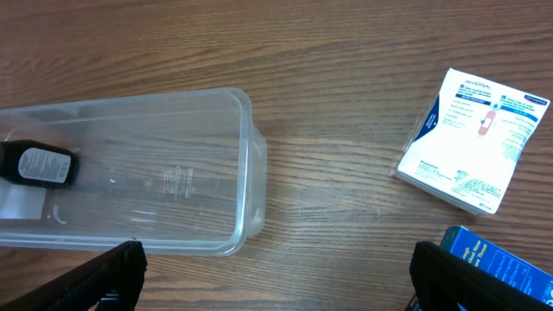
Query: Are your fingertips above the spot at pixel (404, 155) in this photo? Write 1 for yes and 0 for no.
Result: 0
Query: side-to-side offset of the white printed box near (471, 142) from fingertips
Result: right by 16.6 cm
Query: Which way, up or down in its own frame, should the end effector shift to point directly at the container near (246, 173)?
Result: down
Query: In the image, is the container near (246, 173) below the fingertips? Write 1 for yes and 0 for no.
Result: 0
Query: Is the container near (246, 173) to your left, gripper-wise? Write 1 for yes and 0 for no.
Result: 1
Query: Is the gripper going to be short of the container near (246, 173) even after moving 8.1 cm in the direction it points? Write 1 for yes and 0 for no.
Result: 1
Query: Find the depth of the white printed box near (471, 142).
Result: 23.5 cm
